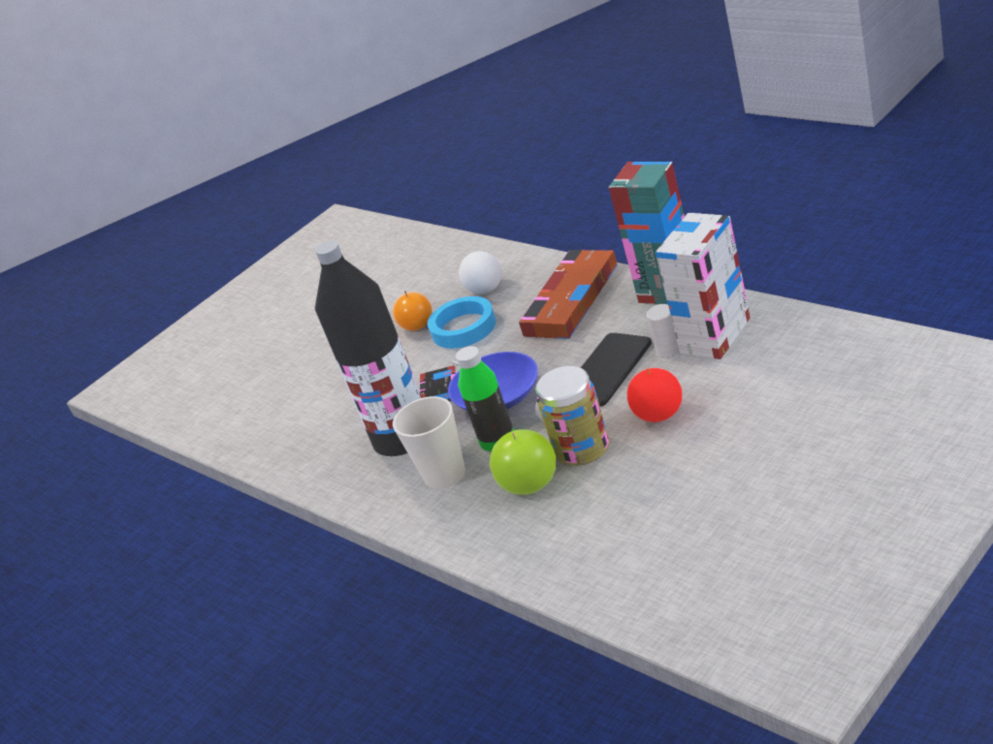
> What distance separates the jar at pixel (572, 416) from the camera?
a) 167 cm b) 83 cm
a) 167 cm
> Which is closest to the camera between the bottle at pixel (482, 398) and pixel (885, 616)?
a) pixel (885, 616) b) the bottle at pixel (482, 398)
a) pixel (885, 616)
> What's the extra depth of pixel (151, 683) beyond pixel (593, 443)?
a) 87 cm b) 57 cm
a) 87 cm
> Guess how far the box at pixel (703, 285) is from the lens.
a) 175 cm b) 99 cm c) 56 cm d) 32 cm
a) 175 cm
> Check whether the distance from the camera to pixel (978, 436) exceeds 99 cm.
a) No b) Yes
b) Yes
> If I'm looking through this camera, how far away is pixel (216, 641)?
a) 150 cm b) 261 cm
b) 261 cm
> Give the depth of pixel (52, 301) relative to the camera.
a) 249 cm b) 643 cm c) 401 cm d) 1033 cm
c) 401 cm
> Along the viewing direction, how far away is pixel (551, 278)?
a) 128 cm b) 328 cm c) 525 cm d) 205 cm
d) 205 cm
